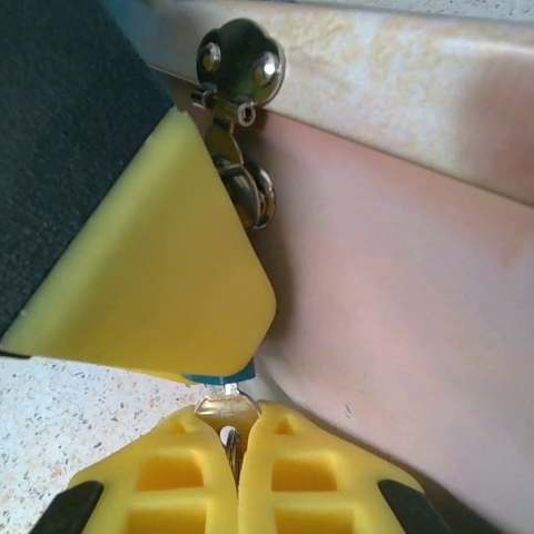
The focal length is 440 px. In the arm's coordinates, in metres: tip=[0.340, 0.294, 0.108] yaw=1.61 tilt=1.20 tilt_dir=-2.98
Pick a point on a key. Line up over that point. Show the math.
Key: pixel (228, 405)
Spot straight below the gripper: (238, 433)
Error right in the image ≈ 0.001 m
Error up in the image ≈ 0.002 m
Image right, in the arm's axes = (cos(yaw), sin(yaw)) = (cos(1.61), sin(1.61)) = (-0.039, 0.999)
Image up, in the arm's axes = (-sin(yaw), cos(yaw)) = (-0.999, -0.039)
Move = error right * image right + error up * image up = 0.001 * (-0.039, 0.999) + 0.002 * (-0.999, -0.039) = (-0.002, 0.001) m
Target = tip + move = (0.340, 0.294) + (-0.002, 0.001) = (0.338, 0.295) m
Distance to move = sqrt((-0.002)^2 + 0.001^2) = 0.002 m
Lined up before the move (within 0.02 m)? 0.002 < 0.02, so yes
